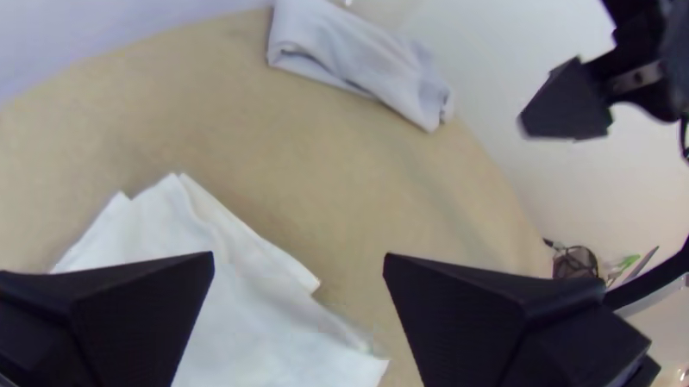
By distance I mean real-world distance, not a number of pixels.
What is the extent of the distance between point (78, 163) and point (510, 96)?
1.251m

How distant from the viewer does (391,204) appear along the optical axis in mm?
325

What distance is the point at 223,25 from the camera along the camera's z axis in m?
0.306

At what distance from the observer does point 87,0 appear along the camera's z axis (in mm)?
182

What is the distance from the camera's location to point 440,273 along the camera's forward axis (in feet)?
0.243

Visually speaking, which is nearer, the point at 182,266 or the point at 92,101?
the point at 182,266

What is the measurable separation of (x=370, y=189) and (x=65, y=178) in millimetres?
289

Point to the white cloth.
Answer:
(250, 352)

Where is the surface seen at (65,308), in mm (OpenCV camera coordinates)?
(-46, 21, 31)

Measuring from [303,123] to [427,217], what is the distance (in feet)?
0.601

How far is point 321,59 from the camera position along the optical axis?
329 mm

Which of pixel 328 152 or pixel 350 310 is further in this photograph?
pixel 328 152

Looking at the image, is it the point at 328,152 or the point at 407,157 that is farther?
the point at 407,157

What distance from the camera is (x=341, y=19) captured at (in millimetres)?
360

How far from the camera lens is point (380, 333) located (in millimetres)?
252

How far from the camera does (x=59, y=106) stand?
16.1cm

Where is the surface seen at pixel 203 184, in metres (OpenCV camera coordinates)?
(-0.111, -0.007, 0.218)

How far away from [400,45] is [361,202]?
0.300 meters
